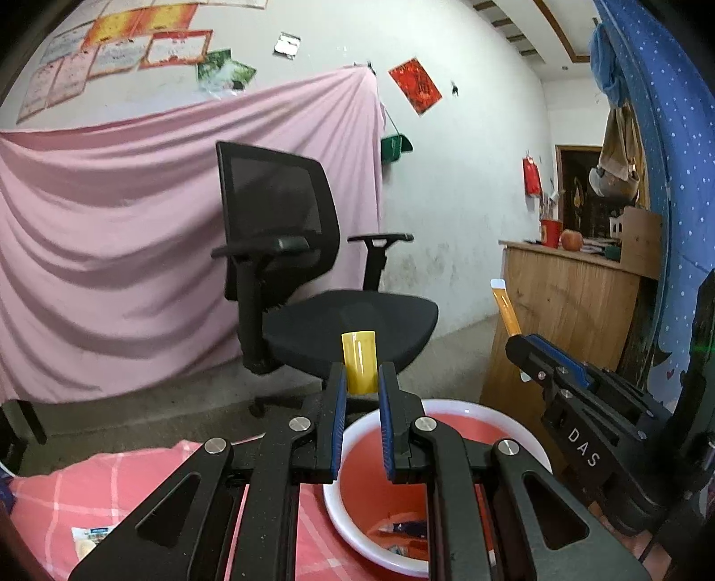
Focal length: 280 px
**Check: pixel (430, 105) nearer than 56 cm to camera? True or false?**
false

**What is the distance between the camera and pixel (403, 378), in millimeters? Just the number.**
1293

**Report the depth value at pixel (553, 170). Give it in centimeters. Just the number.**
260.1

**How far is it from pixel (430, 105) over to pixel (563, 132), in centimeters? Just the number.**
270.2

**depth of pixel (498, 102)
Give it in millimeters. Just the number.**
1645

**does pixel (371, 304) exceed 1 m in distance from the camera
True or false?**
false

